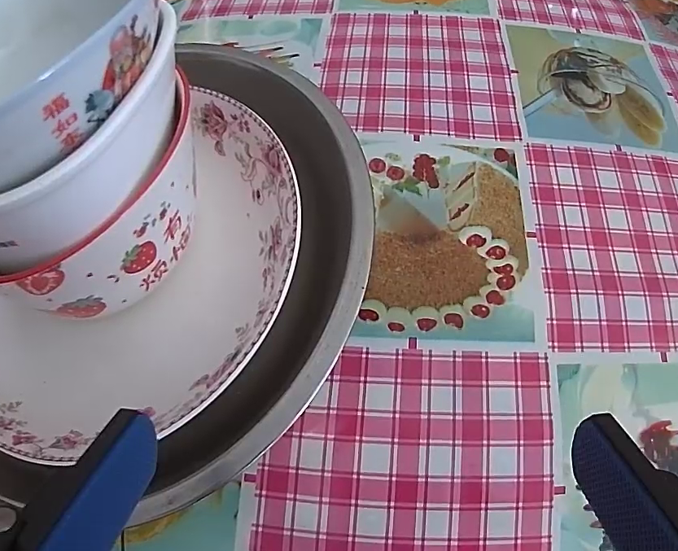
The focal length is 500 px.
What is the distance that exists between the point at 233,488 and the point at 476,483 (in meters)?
0.100

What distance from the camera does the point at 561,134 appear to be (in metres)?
0.265

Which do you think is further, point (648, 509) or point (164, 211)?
point (164, 211)

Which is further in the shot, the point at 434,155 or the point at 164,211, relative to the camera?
the point at 434,155

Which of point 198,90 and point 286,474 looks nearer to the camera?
point 286,474

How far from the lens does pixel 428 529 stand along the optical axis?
0.586 feet

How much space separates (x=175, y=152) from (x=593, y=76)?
0.279 meters

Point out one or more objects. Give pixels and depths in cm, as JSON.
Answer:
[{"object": "floral plate", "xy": [156, 353], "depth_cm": 18.5}, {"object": "strawberry bowl", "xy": [124, 263], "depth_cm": 15.6}, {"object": "pale blue bowl", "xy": [0, 75], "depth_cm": 14.2}, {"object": "white bowl", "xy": [24, 214], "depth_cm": 11.1}, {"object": "metal plate", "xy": [335, 198], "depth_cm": 18.5}]

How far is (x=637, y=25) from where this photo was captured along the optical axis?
0.315m

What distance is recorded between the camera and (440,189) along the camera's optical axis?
253mm

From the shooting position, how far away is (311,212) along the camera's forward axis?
0.185 m

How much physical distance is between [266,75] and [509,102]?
0.494 ft

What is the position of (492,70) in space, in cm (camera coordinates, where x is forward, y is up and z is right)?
(29.4, 13.3, 9.9)

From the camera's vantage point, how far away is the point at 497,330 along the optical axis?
0.704 feet

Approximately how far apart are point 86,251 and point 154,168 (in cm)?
3.5

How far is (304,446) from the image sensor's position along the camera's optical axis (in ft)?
0.650

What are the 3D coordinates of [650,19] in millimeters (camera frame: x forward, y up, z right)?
(319, 214, 259)

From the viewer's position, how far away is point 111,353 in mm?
187
